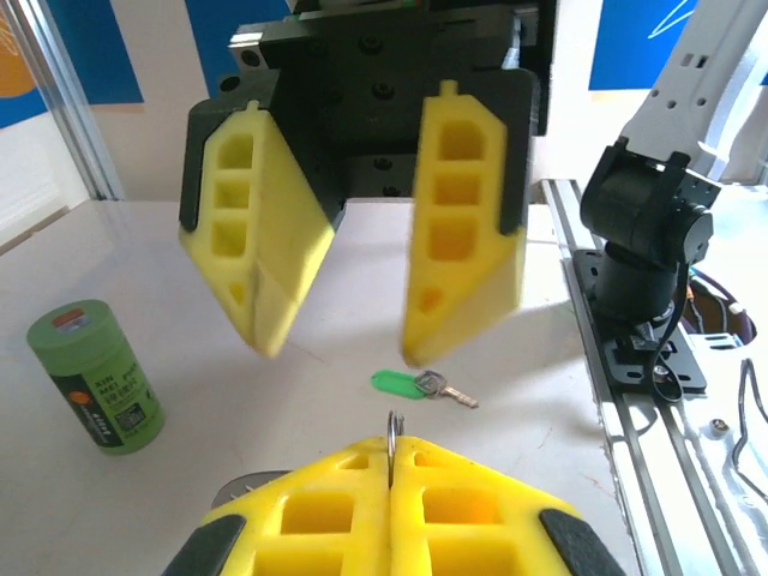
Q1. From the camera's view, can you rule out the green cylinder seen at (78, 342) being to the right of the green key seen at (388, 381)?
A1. Yes

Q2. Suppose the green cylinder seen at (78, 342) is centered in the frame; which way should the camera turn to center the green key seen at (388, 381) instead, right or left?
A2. Right

